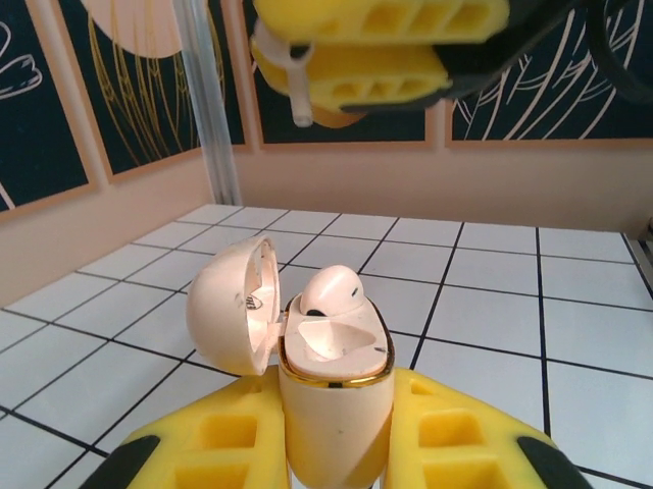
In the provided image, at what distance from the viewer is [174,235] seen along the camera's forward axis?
2.203ft

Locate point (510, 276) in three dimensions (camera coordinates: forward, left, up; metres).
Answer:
(0.455, -0.211, -0.034)

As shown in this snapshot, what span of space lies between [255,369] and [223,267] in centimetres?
1.9

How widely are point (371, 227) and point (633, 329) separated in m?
0.353

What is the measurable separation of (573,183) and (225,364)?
65.2cm

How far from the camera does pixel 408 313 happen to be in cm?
41.0

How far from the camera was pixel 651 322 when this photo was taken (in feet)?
1.186

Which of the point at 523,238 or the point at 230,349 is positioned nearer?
the point at 230,349

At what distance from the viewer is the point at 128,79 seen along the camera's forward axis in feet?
2.076

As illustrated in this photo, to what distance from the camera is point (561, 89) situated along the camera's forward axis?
0.548 metres

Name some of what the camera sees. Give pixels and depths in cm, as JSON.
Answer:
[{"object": "held earbud", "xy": [298, 97], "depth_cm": 12.2}, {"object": "seated earbud", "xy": [332, 290], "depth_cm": 9.4}, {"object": "charging case", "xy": [337, 409], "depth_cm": 6.7}]

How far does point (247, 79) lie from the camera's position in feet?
2.365

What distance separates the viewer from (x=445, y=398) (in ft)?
0.243

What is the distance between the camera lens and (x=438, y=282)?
459 mm

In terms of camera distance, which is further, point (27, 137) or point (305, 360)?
point (27, 137)

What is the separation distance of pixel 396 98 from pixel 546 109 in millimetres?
529

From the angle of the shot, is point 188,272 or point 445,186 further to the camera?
point 445,186

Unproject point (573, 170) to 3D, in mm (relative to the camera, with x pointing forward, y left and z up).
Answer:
(580, -362, 111)
